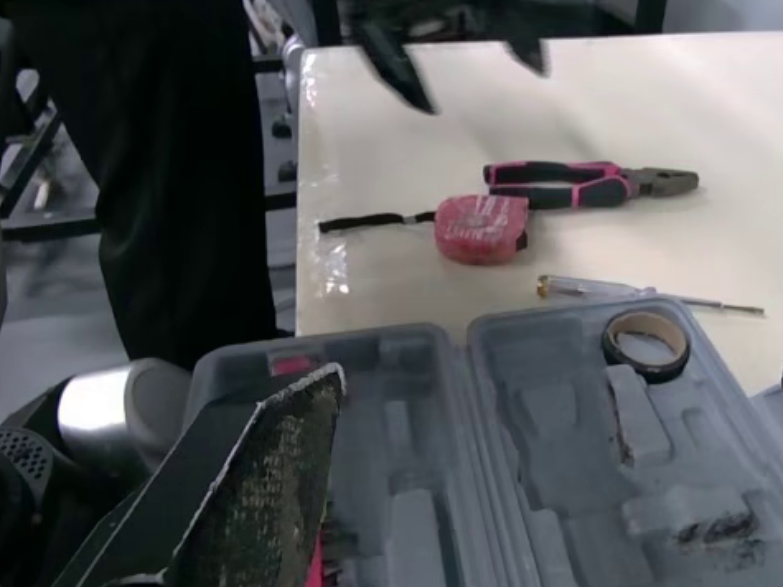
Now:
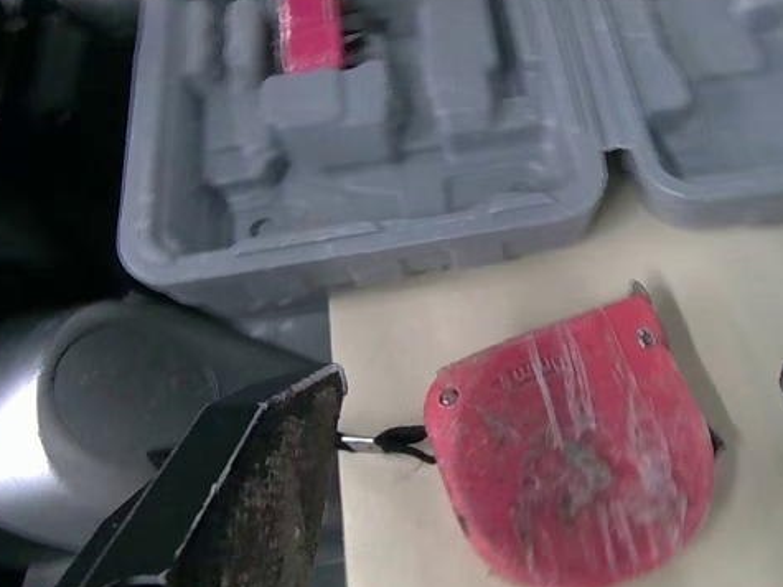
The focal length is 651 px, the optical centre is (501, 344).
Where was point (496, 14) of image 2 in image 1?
[445, 541]
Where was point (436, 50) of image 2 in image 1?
[397, 583]
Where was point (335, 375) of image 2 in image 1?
on the gripper
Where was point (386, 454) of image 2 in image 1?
out of view
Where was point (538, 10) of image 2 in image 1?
[477, 544]
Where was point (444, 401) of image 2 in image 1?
out of view
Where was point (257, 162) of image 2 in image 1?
out of view
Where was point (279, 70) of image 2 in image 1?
out of view
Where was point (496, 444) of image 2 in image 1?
out of view
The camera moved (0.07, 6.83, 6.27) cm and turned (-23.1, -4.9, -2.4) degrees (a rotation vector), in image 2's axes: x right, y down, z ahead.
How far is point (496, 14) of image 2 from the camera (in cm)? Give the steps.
In image 1: (445, 541)
Lens distortion: small
With the camera's turn undone = (445, 541) rotated by (23.1, 4.9, 2.4) degrees = (500, 271)
Disparity in y = 271 - 14 = 257 px
Pixels from centre = 271 - 344 = -73 px
Depth = (focal length * move down - pixels from centre * move ahead) / disparity = (651 * 6.83 - (-73) * 6.27) / 257 = (4446.33 - (-457.71)) / 257 = 4904.04 / 257 = 19.1 cm
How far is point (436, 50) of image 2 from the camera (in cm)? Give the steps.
In image 1: (397, 583)
Lens distortion: small
With the camera's turn undone = (397, 583) rotated by (23.1, 4.9, 2.4) degrees = (455, 306)
Disparity in y = 306 - 50 = 256 px
Pixels from centre = 306 - 344 = -38 px
Depth = (focal length * move down - pixels from centre * move ahead) / disparity = (651 * 6.83 - (-38) * 6.27) / 256 = (4446.33 - (-238.26)) / 256 = 4684.59 / 256 = 18.3 cm
